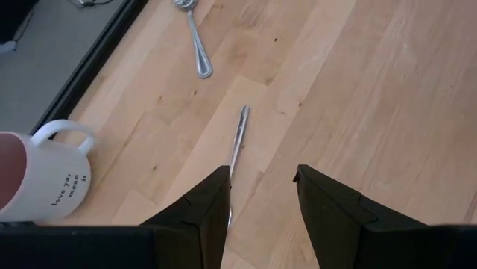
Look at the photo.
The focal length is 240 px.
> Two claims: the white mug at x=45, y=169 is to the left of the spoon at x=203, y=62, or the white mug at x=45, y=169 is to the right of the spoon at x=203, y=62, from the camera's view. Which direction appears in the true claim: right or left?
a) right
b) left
b
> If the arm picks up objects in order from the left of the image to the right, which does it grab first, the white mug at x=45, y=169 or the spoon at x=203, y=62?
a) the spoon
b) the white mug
b
